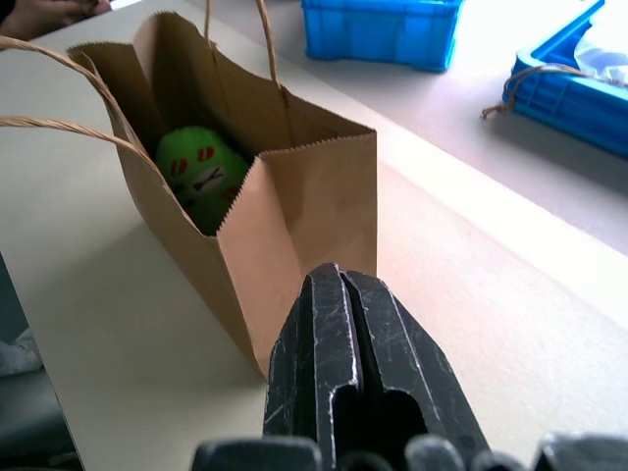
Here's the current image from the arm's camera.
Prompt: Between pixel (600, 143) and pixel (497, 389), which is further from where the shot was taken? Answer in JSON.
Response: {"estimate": "pixel (600, 143)"}

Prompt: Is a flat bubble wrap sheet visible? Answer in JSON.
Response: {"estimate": false}

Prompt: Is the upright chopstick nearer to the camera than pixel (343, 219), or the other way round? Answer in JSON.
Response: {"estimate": null}

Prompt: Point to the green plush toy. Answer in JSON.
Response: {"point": [201, 172]}

